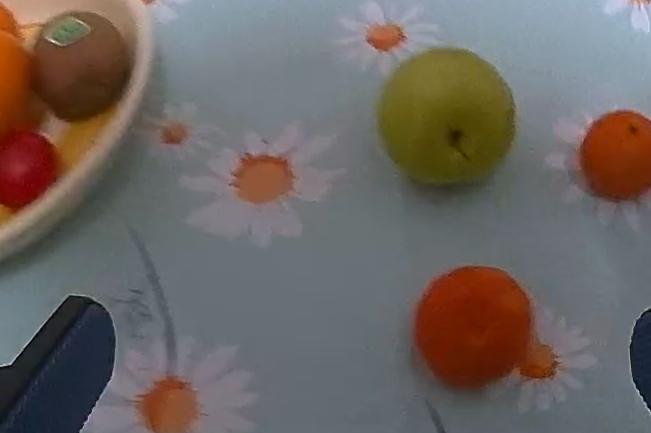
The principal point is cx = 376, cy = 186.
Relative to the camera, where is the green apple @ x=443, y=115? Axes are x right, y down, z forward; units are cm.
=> (2.4, -0.5, 22.0)
